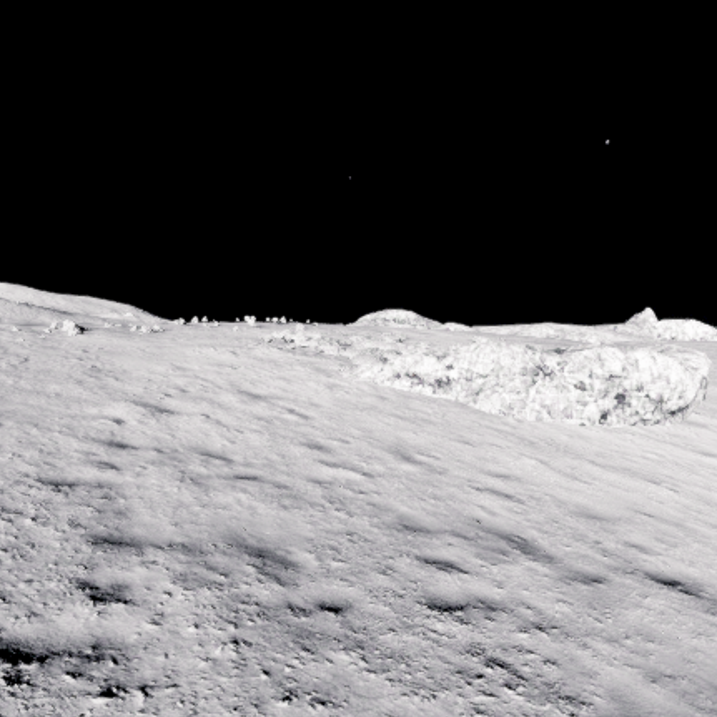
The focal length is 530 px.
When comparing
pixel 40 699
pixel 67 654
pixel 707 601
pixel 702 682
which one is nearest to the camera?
pixel 40 699

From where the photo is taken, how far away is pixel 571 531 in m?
9.37

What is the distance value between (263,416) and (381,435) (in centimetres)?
307

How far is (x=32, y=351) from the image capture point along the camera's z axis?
1799 cm

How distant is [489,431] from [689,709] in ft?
33.7

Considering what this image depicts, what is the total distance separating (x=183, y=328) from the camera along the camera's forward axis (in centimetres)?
2659

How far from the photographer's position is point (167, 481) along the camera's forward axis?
8847mm

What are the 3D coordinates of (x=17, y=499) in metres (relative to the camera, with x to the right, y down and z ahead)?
(-4.51, 1.87, 7.38)

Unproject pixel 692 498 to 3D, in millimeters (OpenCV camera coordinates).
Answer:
(7827, 3261, 12236)

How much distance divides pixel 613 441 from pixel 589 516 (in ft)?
21.2

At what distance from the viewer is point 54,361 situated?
17.0m

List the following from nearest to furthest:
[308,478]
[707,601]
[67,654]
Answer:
[67,654], [707,601], [308,478]

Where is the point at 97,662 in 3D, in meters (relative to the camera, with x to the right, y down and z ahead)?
(-2.07, 2.43, 4.46)

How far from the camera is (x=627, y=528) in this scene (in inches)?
390

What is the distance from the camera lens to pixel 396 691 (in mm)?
4662

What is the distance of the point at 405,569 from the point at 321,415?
312 inches

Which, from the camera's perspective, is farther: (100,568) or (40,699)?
(100,568)

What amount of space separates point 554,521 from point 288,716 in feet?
22.6

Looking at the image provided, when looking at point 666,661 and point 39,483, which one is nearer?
point 666,661

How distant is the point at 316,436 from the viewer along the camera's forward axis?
12785mm

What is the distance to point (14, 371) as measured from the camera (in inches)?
593

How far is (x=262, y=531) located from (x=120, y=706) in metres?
3.49

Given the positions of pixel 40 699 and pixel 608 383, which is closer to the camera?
pixel 40 699
